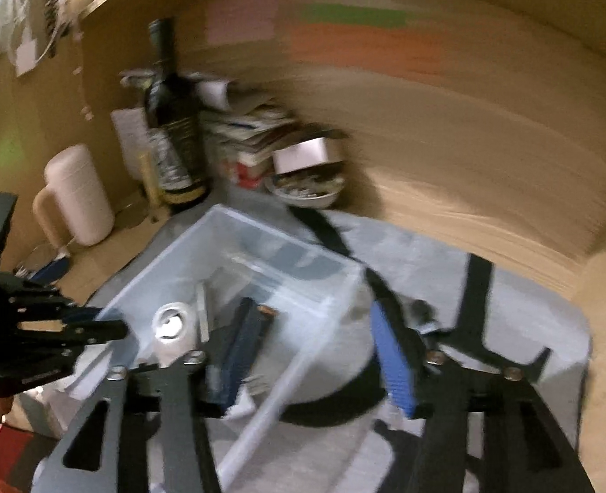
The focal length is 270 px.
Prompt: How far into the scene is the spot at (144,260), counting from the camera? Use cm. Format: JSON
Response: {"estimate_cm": 31.9}

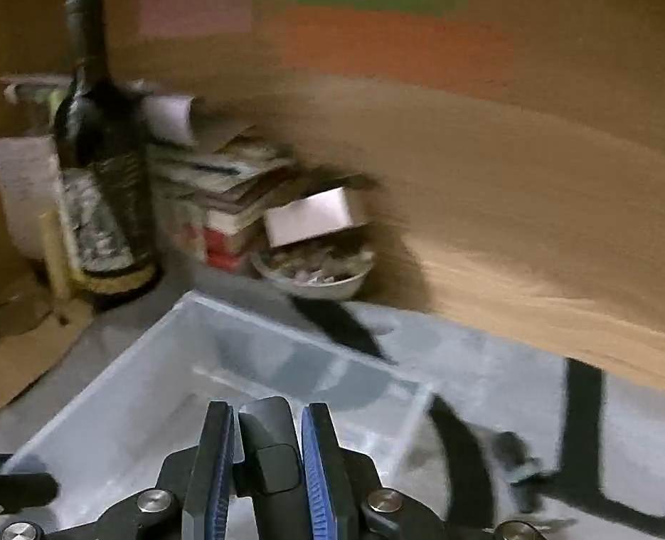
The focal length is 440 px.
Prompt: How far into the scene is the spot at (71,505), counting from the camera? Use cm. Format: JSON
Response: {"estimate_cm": 19.8}

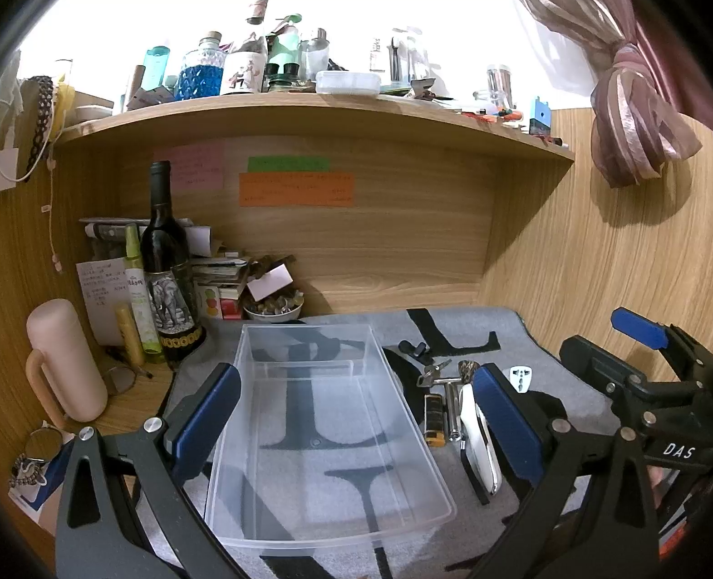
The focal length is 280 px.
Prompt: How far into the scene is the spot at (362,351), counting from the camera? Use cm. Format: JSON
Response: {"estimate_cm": 36.6}

